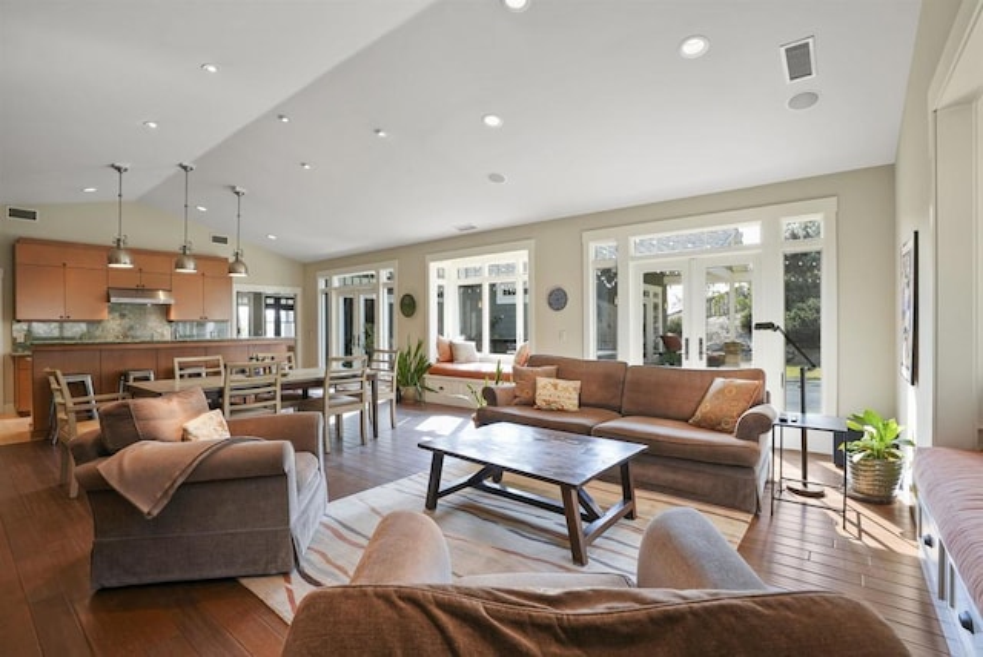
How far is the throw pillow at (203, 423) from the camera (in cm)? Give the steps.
Edges: (182, 432), (227, 423)
Real size ≈ 25.6 cm
Size in pixels = √((227 − 182)² + (432 − 423)²) = 46 px
Focal length ≈ 460 px
Depth = focal length × real size ÷ size in pixels = 460 × 25.6 ÷ 46 = 256.0 cm
